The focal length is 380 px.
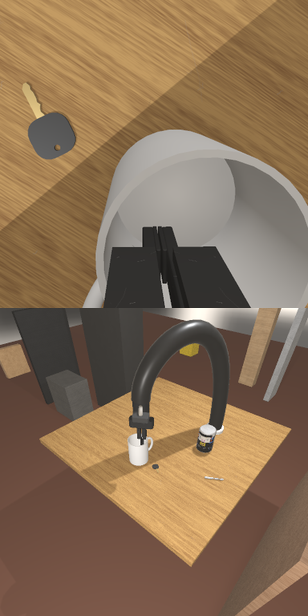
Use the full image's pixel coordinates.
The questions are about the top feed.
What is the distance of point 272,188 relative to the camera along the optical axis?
6.61 inches

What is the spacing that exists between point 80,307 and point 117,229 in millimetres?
81

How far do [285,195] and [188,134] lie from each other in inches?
2.73

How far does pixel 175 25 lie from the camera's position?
241 millimetres

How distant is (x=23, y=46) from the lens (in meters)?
0.237

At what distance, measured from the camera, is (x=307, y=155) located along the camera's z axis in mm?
257

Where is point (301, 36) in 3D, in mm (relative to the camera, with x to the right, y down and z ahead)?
(92, -74, 247)

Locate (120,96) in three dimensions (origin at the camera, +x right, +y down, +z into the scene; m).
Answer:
(-0.021, -0.037, 0.244)

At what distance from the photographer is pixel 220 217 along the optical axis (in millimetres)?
254

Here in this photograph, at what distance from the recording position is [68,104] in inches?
9.57

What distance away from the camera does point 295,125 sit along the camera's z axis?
254 millimetres

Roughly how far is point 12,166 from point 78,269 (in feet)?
0.270

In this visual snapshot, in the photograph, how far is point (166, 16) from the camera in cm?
24.0

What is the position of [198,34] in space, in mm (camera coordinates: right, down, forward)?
(28, -75, 243)

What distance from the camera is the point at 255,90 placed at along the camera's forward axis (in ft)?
0.817
